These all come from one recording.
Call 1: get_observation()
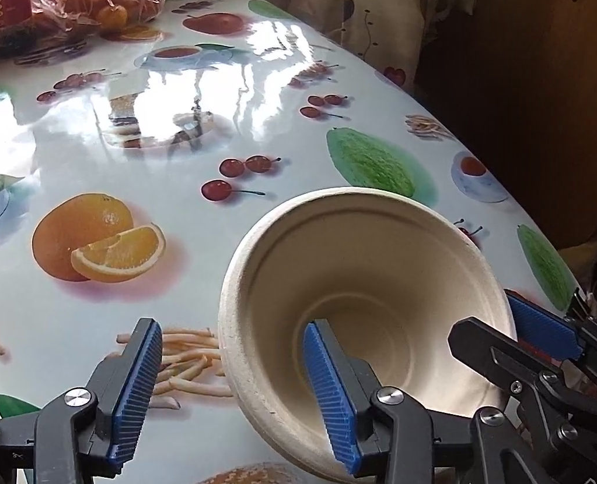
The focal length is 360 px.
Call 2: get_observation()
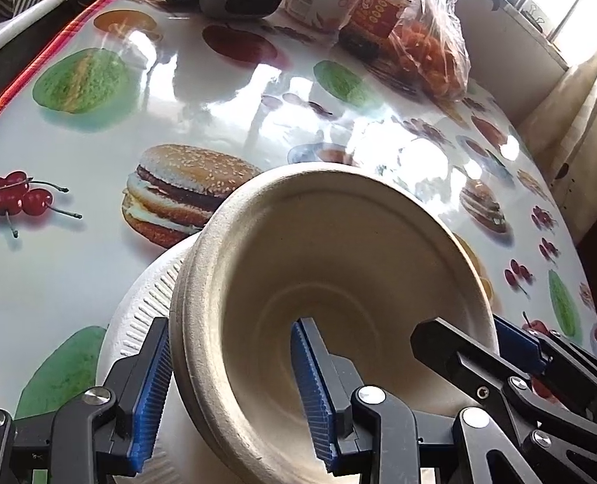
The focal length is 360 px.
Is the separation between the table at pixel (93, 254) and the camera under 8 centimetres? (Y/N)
N

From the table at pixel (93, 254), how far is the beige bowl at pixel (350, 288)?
~12.6 centimetres

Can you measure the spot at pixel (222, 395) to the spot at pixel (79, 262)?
~11.6 centimetres

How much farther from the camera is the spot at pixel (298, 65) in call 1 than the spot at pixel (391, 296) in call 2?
21.0 centimetres

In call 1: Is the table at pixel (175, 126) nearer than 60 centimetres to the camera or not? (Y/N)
Y

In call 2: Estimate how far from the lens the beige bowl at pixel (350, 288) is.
~16.1 centimetres

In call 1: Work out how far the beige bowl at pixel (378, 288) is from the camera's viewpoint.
~17.4 centimetres

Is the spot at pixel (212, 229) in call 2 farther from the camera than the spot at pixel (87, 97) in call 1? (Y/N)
N

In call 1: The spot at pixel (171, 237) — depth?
~19.8 centimetres

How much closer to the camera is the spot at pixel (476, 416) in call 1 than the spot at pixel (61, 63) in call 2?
14.1 centimetres

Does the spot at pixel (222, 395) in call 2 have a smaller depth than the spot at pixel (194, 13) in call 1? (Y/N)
Y

